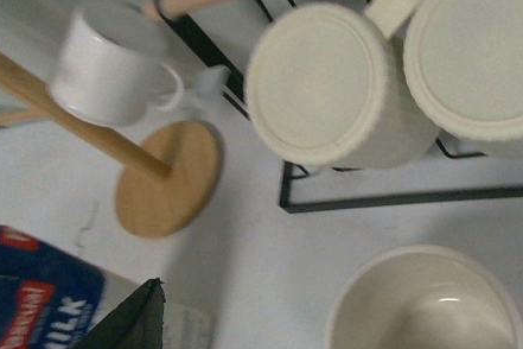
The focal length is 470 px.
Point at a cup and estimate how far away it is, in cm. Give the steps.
Position in the image: (329, 101)
Opposite edges: (334, 4), (346, 166)
Size in pixels = √((346 - 334)² + (166 - 4)²) = 162 px
True size ≈ 7.3 cm
Distance = focal length · true size / size in pixels = 470 · 7.3 / 162 = 21.2 cm
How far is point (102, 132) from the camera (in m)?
0.399
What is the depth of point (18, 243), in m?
0.261
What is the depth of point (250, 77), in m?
0.231
